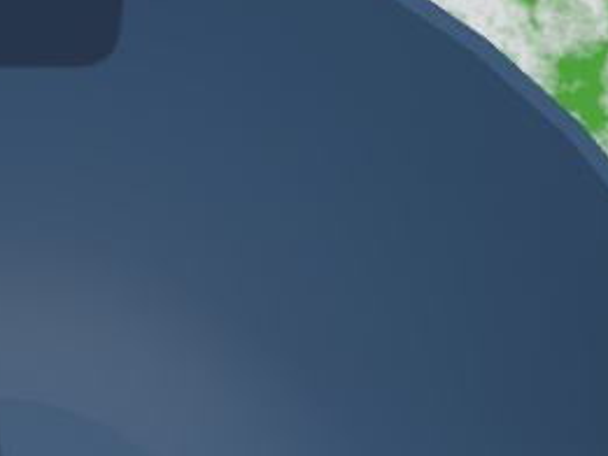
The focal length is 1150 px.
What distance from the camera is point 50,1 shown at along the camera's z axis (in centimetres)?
15.9

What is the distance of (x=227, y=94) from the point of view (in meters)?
0.170

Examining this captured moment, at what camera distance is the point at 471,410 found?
17.6cm

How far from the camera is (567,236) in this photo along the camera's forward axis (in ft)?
0.526

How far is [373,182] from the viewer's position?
17.3 cm

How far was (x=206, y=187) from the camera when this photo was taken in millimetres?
179

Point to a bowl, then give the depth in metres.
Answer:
(75, 387), 0.186 metres
